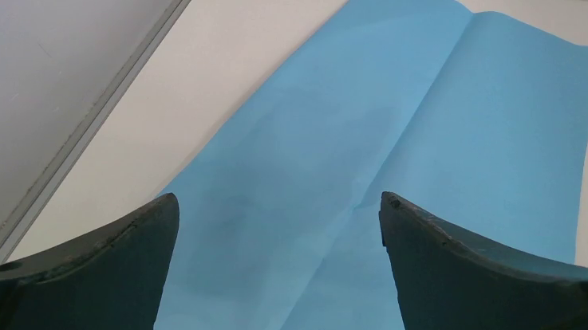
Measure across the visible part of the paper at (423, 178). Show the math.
Real size ≈ 31.3 cm
Edge pixels: (194, 158), (579, 193)
Apparent size = √((579 - 194)² + (193 - 158)²) = 387 px
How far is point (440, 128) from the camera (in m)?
0.308
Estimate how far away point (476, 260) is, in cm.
7.8
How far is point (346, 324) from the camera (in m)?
0.216
